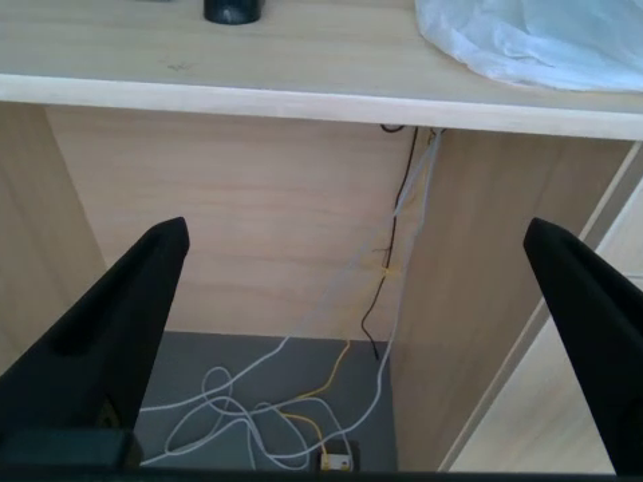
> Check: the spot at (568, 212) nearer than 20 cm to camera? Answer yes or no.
no
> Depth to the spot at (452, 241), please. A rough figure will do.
approx. 74 cm
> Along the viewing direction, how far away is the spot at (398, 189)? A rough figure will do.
approx. 92 cm
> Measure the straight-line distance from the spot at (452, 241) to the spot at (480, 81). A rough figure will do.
approx. 46 cm
